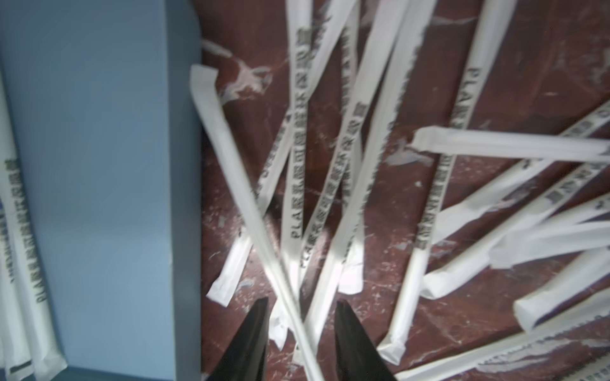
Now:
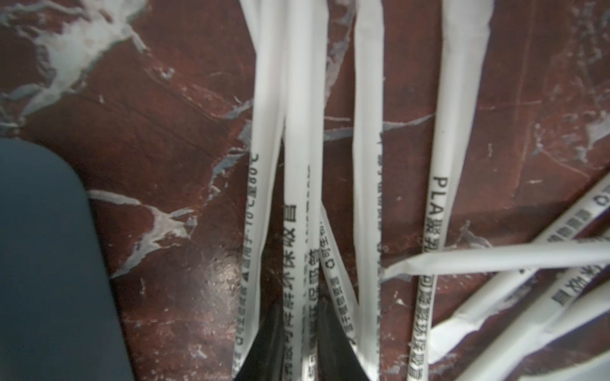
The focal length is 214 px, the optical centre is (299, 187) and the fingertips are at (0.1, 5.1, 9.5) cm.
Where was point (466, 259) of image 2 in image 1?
[484, 139]
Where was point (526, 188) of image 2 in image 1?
[543, 99]
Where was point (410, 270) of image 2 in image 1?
[434, 143]
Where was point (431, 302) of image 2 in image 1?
[446, 181]
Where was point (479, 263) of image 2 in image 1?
[494, 145]
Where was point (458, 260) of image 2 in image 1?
[477, 138]
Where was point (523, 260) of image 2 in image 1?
[532, 151]
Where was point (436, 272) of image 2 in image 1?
[455, 152]
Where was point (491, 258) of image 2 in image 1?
[505, 143]
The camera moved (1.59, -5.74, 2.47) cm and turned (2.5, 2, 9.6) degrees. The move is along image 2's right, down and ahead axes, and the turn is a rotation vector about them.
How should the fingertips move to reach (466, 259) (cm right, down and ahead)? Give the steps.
In image 1: (484, 139)
Lens distortion: small
Corrected for the turn = (484, 139) rotated by (-2.5, -2, -9.6) degrees = (460, 122)
Parallax in y = 122 − 259 = -137 px
Pixels from centre = 122 − 187 = -65 px
Depth = (focal length × move down − pixels from centre × move ahead) / parallax = (214 × (-5.74) − (-65) × 2.47) / (-137) = (-1228.36 − (-160.55)) / (-137) = -1067.81 / (-137) = 7.8 cm
Right of the camera ≈ 6.1 cm
Down from the camera ≈ 2.4 cm
From the fingertips = (right, down, depth) − fingertips = (6.1, 2.4, 7.8) − (0.1, 5.1, 9.5) = (6.0, -2.7, -1.7) cm
Between the fingers? no
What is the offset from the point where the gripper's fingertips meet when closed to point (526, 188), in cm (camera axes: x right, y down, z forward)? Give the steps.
In image 1: (543, 99)
Lens distortion: small
Corrected for the turn = (543, 99) rotated by (-2.5, -2, -9.6) degrees = (506, 76)
Parallax in y = 76 − 188 = -112 px
Pixels from centre = 76 − 187 = -111 px
Depth = (focal length × move down − pixels from centre × move ahead) / parallax = (214 × (-5.74) − (-111) × 2.47) / (-112) = (-1228.36 − (-274.17)) / (-112) = -954.19 / (-112) = 8.5 cm
Right of the camera = (x − centre x) × depth / focal length = (526 − 299) × 8.5 / 214 = 9.0 cm
Down from the camera = (y − centre y) × depth / focal length = (188 − 187) × 8.5 / 214 = 0.0 cm
From the fingertips = (right, down, depth) − fingertips = (9.0, 0.0, 8.5) − (0.1, 5.1, 9.5) = (8.9, -5.1, -1.0) cm
Between the fingers? no
